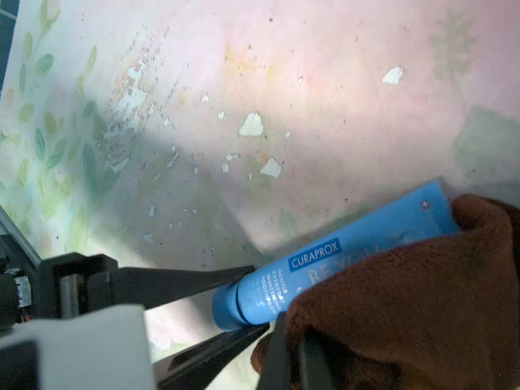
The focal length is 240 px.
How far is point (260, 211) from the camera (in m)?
0.177
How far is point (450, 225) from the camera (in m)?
0.116
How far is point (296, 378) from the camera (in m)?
0.072
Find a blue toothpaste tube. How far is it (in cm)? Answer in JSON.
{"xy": [414, 218], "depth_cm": 12.2}
